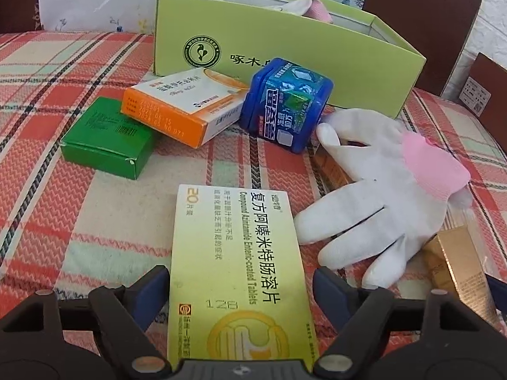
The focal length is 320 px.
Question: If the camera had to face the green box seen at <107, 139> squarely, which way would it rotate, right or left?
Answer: left

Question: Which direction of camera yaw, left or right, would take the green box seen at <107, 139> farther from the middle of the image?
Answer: right

